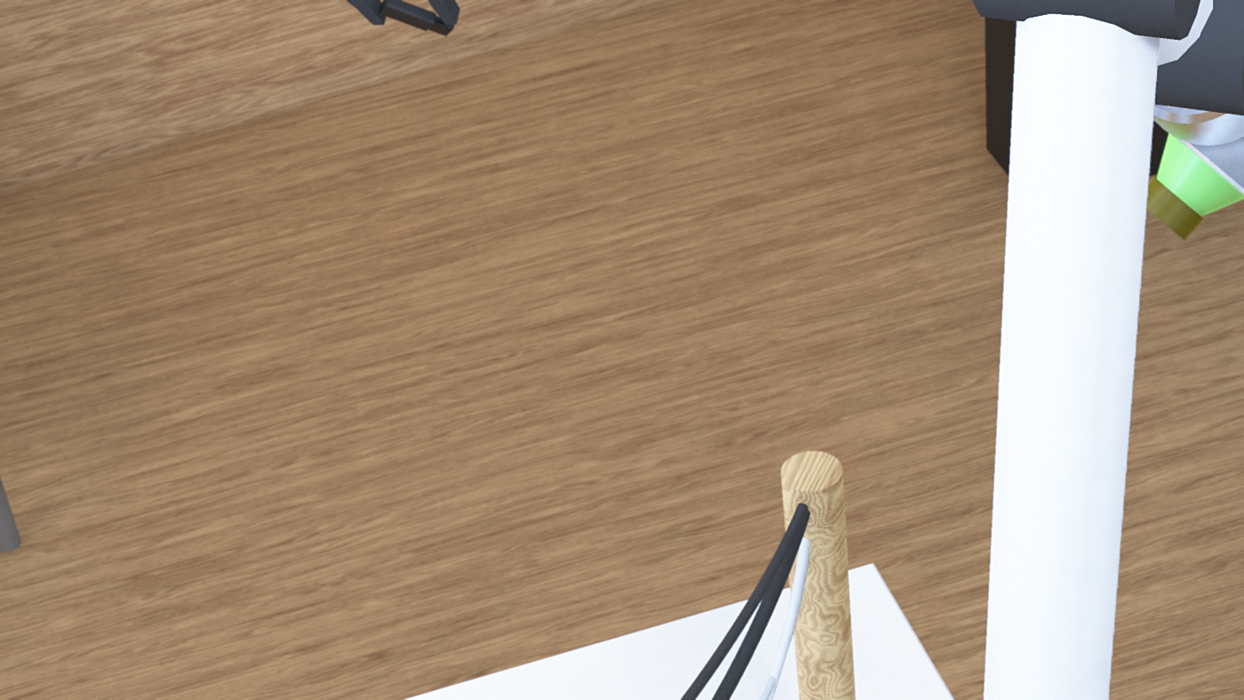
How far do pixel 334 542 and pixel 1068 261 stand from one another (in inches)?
79.85

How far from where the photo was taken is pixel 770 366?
294.5 centimetres

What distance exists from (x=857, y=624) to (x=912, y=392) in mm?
1440

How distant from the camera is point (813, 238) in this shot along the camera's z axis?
3.135m

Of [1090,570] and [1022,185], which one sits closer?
[1022,185]

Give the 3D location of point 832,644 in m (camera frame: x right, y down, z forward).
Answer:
(0.103, 0.145, 1.252)

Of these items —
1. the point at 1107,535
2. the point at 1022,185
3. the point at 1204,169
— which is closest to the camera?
the point at 1022,185

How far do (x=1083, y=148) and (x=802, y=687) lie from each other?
0.537m

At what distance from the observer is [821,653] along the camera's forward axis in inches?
49.43

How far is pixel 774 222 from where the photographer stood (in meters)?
3.170

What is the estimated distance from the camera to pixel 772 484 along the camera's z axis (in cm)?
278.2

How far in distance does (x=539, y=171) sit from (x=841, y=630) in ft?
6.905

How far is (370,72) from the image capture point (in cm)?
351.2

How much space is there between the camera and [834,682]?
1269 millimetres

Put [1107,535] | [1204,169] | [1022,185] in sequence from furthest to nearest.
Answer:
[1204,169] → [1107,535] → [1022,185]

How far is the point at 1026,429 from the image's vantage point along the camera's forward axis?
851mm

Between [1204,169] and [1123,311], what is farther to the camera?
[1204,169]

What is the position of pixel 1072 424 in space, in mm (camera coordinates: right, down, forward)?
(149, 25, 844)

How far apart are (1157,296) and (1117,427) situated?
2.177 m

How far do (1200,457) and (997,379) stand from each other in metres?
0.254

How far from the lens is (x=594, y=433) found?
2.880m

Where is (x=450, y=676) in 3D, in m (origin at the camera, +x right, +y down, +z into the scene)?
(-0.174, 0.333, 2.598)
